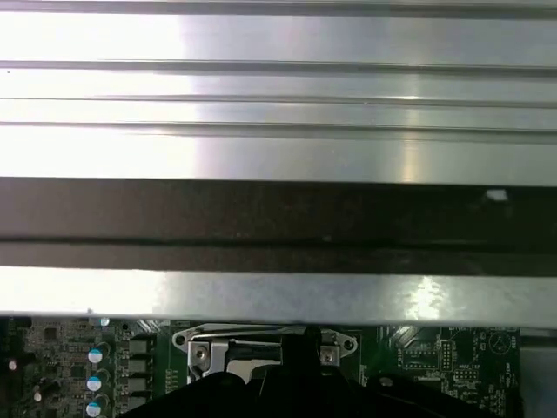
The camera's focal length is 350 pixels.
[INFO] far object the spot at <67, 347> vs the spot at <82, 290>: the spot at <67, 347>
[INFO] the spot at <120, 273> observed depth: 126 millimetres
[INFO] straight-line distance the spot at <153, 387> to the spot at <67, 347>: 55 millimetres
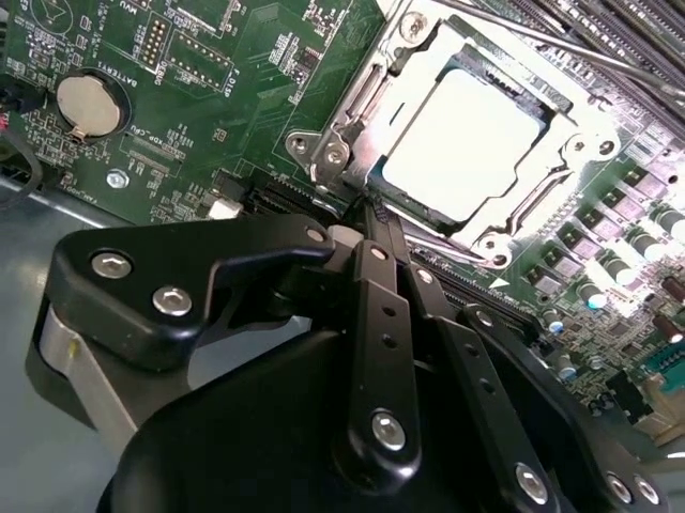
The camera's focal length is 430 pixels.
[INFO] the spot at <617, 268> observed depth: 171 millimetres
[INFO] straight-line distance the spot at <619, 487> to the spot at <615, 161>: 118 millimetres
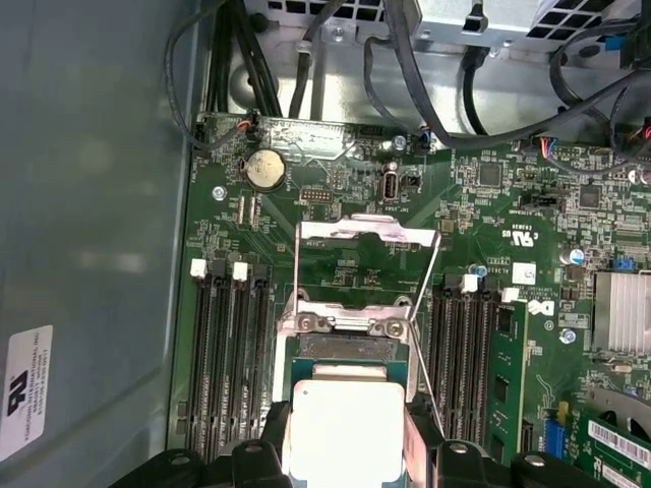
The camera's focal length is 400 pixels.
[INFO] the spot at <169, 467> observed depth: 98 millimetres
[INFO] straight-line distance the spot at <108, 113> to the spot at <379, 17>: 164 millimetres
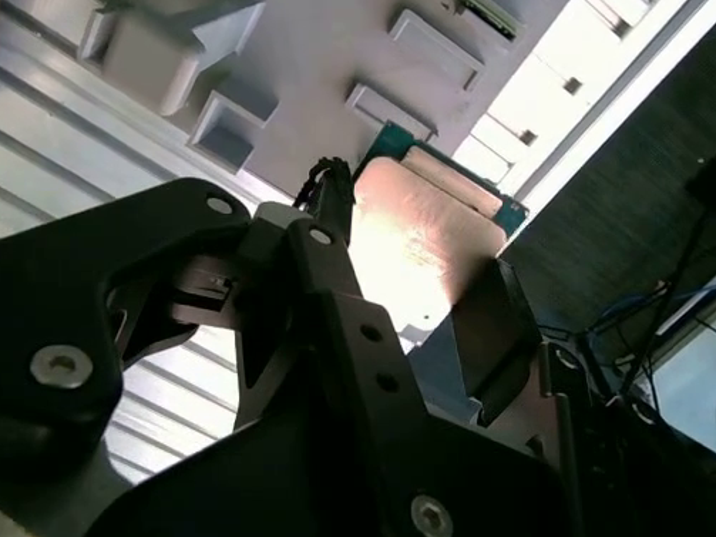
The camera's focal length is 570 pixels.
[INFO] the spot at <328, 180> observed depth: 142 millimetres
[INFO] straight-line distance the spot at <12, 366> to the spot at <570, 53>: 340 millimetres
